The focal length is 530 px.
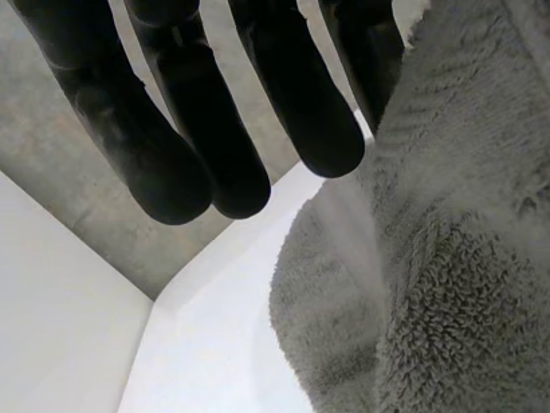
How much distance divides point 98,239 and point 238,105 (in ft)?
0.82

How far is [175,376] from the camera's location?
1.497ft

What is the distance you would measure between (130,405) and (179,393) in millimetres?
87

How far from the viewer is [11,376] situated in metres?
0.45

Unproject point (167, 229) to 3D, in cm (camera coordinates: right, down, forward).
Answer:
(-14.0, 3.1, 70.3)

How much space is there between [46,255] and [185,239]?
0.17m

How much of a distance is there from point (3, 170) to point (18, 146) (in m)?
0.04

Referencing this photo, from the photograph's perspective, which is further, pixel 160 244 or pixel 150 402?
pixel 160 244

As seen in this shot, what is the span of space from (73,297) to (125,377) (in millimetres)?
108

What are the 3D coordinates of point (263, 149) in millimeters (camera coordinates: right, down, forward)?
(-13, -73, 683)

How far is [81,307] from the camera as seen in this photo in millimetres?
591

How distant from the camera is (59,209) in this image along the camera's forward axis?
684 mm

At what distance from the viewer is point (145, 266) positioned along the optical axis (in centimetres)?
71.4

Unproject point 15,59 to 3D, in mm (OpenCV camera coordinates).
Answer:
(-297, -168, 636)

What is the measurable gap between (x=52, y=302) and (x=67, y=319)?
0.92 inches

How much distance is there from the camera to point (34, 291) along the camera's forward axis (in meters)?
0.55

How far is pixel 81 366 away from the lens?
1.709 feet

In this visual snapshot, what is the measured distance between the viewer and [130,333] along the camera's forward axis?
0.62 meters

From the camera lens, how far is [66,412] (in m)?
0.47
